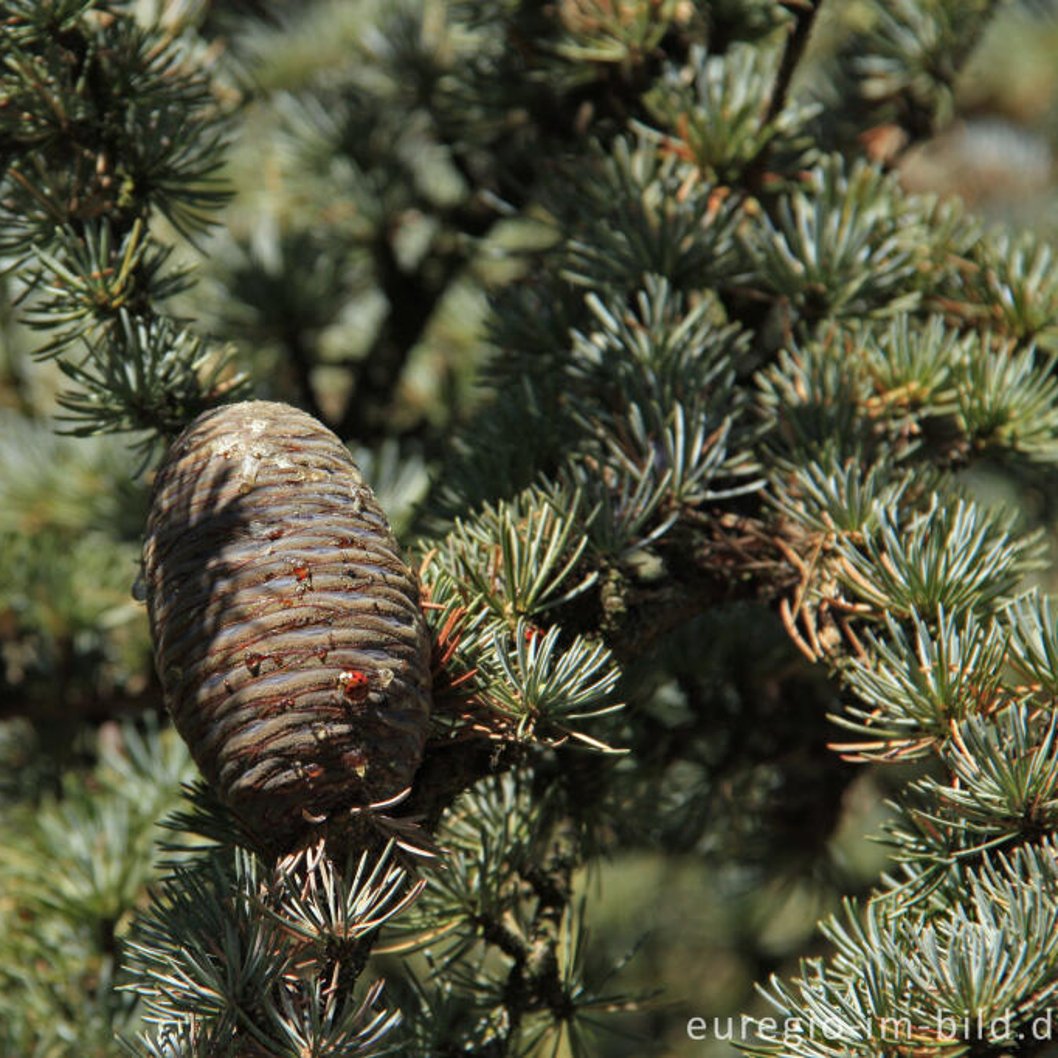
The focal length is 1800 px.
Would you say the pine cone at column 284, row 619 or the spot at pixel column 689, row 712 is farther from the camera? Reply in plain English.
When the pine cone at column 284, row 619 and the spot at pixel column 689, row 712 are compared by camera distance, the farther is the spot at pixel column 689, row 712.

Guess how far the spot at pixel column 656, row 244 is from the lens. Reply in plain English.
The distance between the lens and the spot at pixel column 656, row 244 is 39.5 centimetres.

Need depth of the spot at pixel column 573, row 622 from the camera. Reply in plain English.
The z-distance from the camera to the spot at pixel column 573, row 622 is 36.1 centimetres.

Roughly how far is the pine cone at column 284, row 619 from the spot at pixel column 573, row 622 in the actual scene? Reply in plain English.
distance from the pine cone at column 284, row 619 to the spot at pixel column 573, row 622 is roughly 6.9 centimetres

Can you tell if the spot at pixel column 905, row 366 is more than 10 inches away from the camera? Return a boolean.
True

